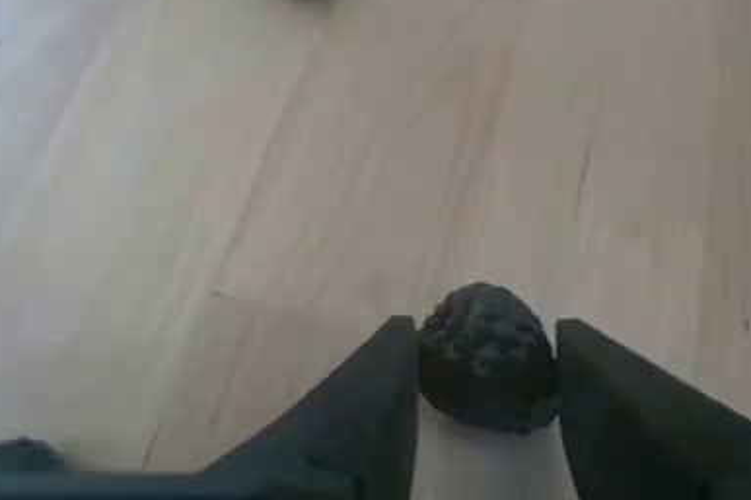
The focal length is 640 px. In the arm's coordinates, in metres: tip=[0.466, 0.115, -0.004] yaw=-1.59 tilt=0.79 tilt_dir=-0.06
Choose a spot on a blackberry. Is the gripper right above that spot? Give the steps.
Blackberry: at (487, 357)
Spot straight below the gripper: (484, 368)
Offset right in the picture: about -0.001 m
Offset up in the picture: about -0.003 m
Picture right, in the arm's axes = (cos(yaw), sin(yaw)) = (cos(-1.59), sin(-1.59)) = (-0.019, -1.000)
Picture up, in the arm's axes = (-sin(yaw), cos(yaw)) = (1.000, -0.019)
Move = offset right * picture right + offset up * picture up = -0.001 * (-0.019, -1.000) + (-0.003) * (1.000, -0.019) = (-0.003, 0.001) m
New position = tip + move = (0.466, 0.115) + (-0.003, 0.001) = (0.463, 0.116) m
Length of the move = sqrt((-0.003)^2 + 0.001^2) = 0.003 m
Lined up (within 0.02 m)? 0.003 < 0.02, so yes
